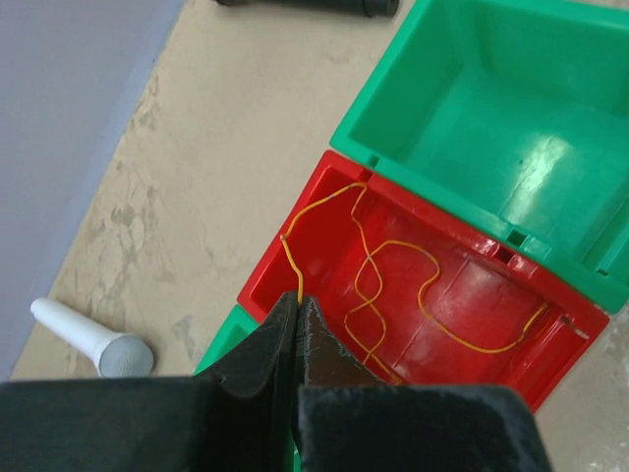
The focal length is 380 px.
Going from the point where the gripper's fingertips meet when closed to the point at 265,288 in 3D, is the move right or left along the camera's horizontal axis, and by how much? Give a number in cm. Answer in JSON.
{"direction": "left", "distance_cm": 2.9}

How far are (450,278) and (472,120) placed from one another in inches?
4.56

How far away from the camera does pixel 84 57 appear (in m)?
0.458

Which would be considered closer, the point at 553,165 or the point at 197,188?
the point at 553,165

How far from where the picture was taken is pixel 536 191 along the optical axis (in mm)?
250

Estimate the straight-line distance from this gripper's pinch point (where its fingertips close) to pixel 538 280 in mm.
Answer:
115

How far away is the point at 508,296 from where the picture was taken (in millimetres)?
248

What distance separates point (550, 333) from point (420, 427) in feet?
0.672

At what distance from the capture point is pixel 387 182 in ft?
0.722

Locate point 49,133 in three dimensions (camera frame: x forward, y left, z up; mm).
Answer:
(470, 336, 131)

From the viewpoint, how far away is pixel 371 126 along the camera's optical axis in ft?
0.808

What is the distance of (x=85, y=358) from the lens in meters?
0.463

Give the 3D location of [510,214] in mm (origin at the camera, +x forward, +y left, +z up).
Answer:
(255, -127, 16)

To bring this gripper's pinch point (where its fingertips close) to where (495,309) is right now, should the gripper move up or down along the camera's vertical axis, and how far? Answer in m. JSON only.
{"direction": "down", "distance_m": 0.022}

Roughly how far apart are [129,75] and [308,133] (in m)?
0.307

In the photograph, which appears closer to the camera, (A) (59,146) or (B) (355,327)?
(B) (355,327)

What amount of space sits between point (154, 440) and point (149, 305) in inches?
16.97

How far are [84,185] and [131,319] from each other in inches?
8.42

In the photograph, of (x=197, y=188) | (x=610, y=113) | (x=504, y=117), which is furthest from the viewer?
(x=197, y=188)

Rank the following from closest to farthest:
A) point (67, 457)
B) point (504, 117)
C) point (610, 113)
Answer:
point (67, 457) → point (610, 113) → point (504, 117)

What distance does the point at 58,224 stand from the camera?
0.524 meters

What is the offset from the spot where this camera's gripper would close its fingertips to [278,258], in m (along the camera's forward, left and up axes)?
(0.103, 0.019, 0.012)

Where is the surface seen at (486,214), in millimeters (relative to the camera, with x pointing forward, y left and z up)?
(190, -83, 12)

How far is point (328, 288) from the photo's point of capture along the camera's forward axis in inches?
12.18

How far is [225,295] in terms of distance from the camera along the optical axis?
1.212ft

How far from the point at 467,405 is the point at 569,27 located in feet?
0.754
